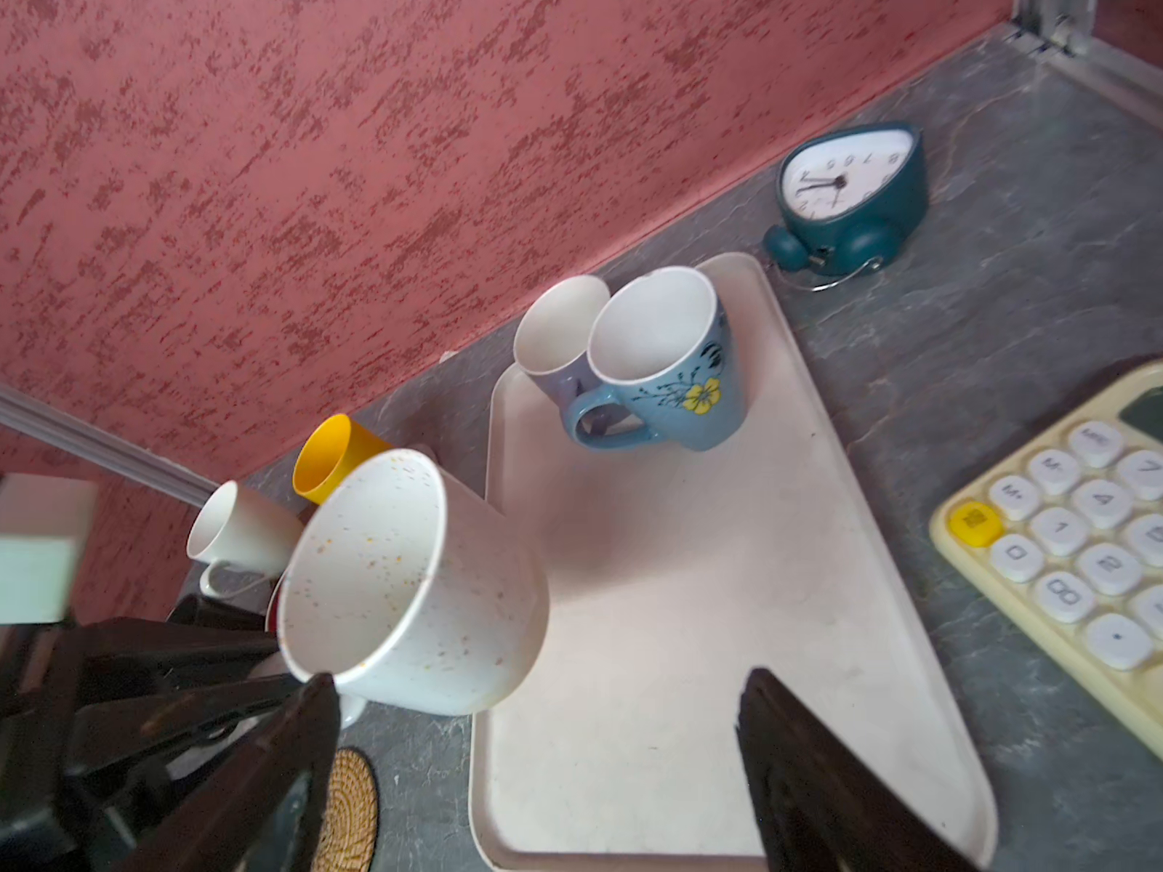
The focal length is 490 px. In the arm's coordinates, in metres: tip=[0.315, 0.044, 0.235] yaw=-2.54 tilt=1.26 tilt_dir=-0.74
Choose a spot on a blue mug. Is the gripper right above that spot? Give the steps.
Blue mug: at (673, 379)
Where the gripper would land: (798, 802)
Gap right in the image ~ 0.018 m, after correcting for the viewing angle (in raw pixels, the point is left of the landing spot)
Gap up in the image ~ 0.169 m
Image right, in the arm's axes = (cos(yaw), sin(yaw)) = (cos(-2.54), sin(-2.54)) = (-0.824, -0.566)
Image up, in the arm's axes = (-sin(yaw), cos(yaw)) = (0.566, -0.824)
Move = gap right * image right + gap up * image up = 0.018 * (-0.824, -0.566) + 0.169 * (0.566, -0.824) = (0.081, -0.149) m
Goal = tip + move = (0.315, 0.044) + (0.081, -0.149) = (0.396, -0.105) m
Length of the move = sqrt(0.081**2 + (-0.149)**2) = 0.170 m
Lined up (within 0.02 m)? 0.170 >= 0.02, so no
